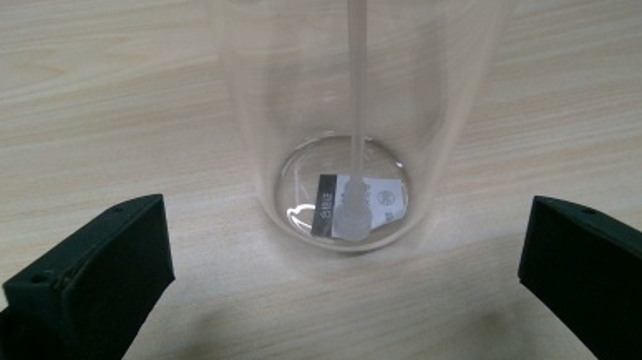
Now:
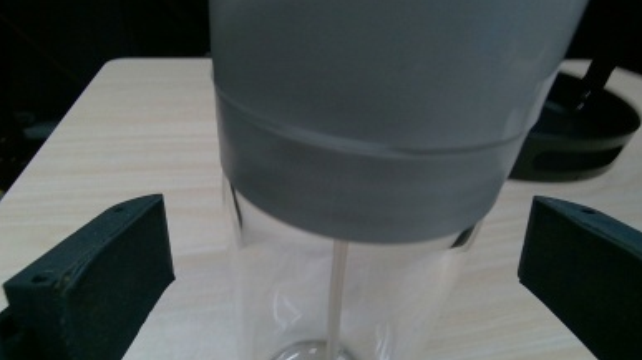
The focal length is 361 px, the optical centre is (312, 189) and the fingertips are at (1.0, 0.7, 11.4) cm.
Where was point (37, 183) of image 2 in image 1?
[12, 12]
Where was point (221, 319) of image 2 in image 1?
[228, 122]
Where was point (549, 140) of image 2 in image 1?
out of view
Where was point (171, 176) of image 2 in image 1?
out of view
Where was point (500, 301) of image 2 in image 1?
[576, 87]
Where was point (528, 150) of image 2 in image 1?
out of view
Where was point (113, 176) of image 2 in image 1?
out of view
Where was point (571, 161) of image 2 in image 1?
out of view
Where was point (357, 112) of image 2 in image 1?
out of view
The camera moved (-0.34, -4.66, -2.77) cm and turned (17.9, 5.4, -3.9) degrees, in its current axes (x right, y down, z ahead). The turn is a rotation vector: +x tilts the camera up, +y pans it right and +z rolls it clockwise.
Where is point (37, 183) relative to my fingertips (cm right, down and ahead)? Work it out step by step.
Match in image 1: (12, 12)
Lens distortion: small
Without the rotation = (12, 12) rotated by (-17.9, -5.4, 3.9) degrees = (-4, 109)
Disparity in y = 109 − 183 = -74 px
Pixels from centre = 109 − 189 = -80 px
Depth = (focal length × move down − pixels from centre × move ahead) ÷ disparity = (361 × (-4.66) − (-80) × (-2.77)) ÷ (-74) = (-1682.26 − 221.6) ÷ (-74) = -1903.86 ÷ (-74) = 25.7 cm
Right of the camera ≈ -19.8 cm
Down from the camera ≈ -0.4 cm
Offset = (right, down, depth) − fingertips = (-19.8, -0.4, 25.7) − (1.0, 0.7, 11.4) = (-20.8, -1.1, 14.3) cm
If I closed now, would that point be between the fingertips? no
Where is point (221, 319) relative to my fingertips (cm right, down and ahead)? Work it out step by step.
Match in image 1: (228, 122)
Lens distortion: small
Without the rotation = (228, 122) rotated by (-17.9, -5.4, 3.9) degrees = (193, 229)
Disparity in y = 229 − 319 = -90 px
Pixels from centre = 229 − 189 = 40 px
Depth = (focal length × move down − pixels from centre × move ahead) ÷ disparity = (361 × (-4.66) − 40 × (-2.77)) ÷ (-90) = (-1682.26 − (-110.8)) ÷ (-90) = -1571.46 ÷ (-90) = 17.5 cm
Right of the camera = (x − centre x) × depth ÷ focal length = (221 − 312) × 17.5 ÷ 361 = -4.4 cm
Down from the camera = (y − centre y) × depth ÷ focal length = (319 − 189) × 17.5 ÷ 361 = 6.3 cm
Offset = (right, down, depth) − fingertips = (-4.4, 6.3, 17.5) − (1.0, 0.7, 11.4) = (-5.4, 5.6, 6.1) cm
If I closed now, would that point be between the fingertips? no
